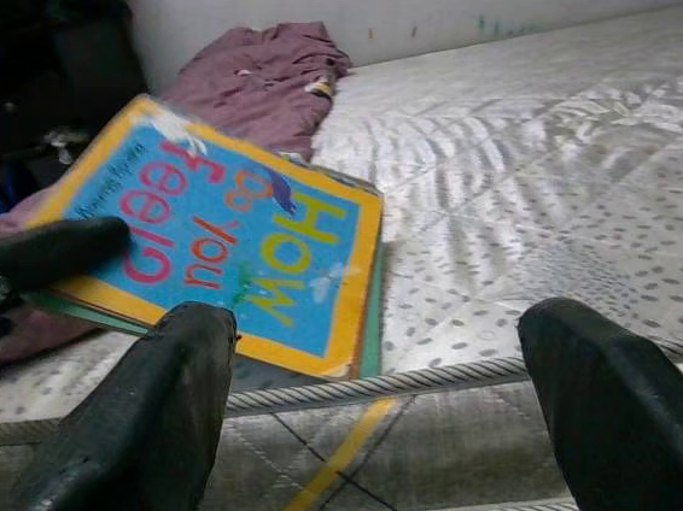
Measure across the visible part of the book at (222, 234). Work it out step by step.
Physical size: about 19.7 cm
Edge pixels: (50, 193), (379, 271)
Size in the image = sqrt((379 - 50)^2 + (271 - 193)^2) = 338 px
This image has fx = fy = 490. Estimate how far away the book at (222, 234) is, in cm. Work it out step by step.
Distance = focal length * physical size / size in the image = 490 * 19.7 / 338 = 28.6 cm
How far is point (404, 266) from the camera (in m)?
0.360
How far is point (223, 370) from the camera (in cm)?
9.3
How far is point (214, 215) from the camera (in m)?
0.299
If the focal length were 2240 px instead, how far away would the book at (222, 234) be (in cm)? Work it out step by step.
Distance = focal length * physical size / size in the image = 2240 * 19.7 / 338 = 130.6 cm
